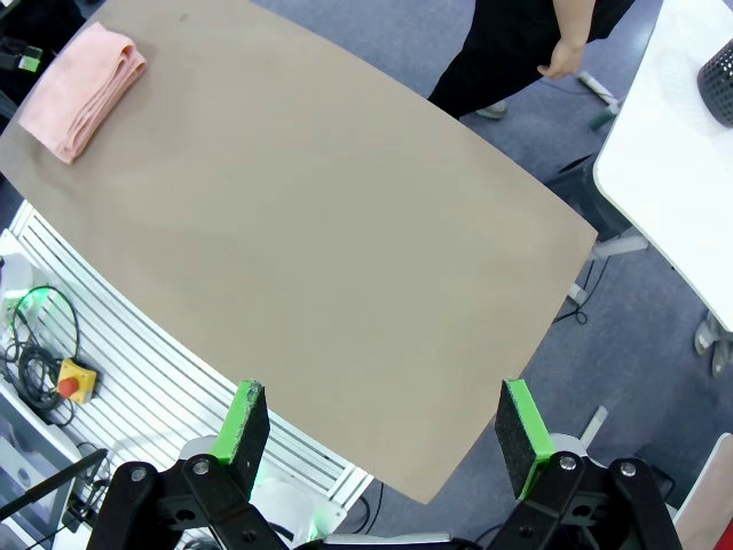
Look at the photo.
Q: Checking: how far is the towel @ <84, 91> from my camera right now?
A: Roughly 61.2 centimeters from the viewpoint.
Q: Which sits in front relative to the camera, the red button box @ <72, 384> or the spot at pixel <537, 160>?
A: That would be the red button box @ <72, 384>.
Q: the depth at the spot at pixel <261, 303>?
A: It's roughly 66.1 centimeters from the lens.
Q: Quick check: how far is the towel @ <84, 91> from the spot at pixel <167, 236>?
A: I'd say 36.5 centimeters.
Q: which is deeper the spot at pixel <272, 199> or the spot at pixel <442, 496>
A: The spot at pixel <442, 496> is farther.
Q: What is the depth value of the spot at pixel <167, 236>?
A: It's 65.6 centimeters away.
Q: How far off is the spot at pixel <442, 496> from the red button box @ <72, 384>?
A: They're about 144.6 centimeters apart.
